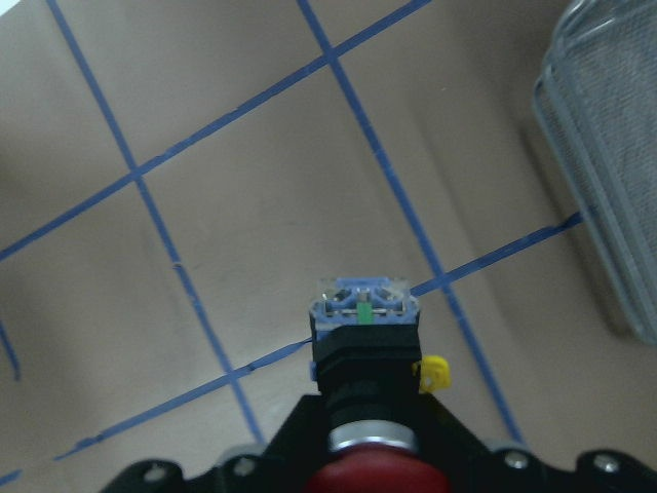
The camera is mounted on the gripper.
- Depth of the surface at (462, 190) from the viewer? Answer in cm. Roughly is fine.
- 44 centimetres
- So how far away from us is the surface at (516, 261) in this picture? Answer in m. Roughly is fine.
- 0.44 metres
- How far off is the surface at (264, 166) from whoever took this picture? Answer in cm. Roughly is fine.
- 48 centimetres
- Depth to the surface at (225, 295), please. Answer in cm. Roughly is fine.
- 50 centimetres
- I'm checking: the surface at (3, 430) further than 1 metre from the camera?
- nope
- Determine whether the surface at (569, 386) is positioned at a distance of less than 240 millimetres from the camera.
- nope
